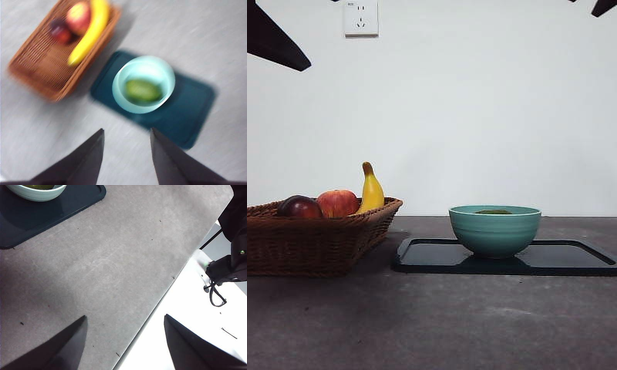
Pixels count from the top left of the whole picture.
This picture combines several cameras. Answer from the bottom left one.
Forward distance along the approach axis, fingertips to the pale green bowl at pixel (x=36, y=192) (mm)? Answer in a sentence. The forward distance from the fingertips along the approach axis to the pale green bowl at pixel (x=36, y=192) is 205 millimeters.
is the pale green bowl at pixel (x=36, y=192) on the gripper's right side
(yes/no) No.
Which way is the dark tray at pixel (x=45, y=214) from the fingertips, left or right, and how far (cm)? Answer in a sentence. The TCP must translate sideways to align with the dark tray at pixel (x=45, y=214), by 15.1 centimeters left.
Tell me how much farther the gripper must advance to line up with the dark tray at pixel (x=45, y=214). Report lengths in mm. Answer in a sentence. The approach-axis offset between the TCP and the dark tray at pixel (x=45, y=214) is 245 millimeters.
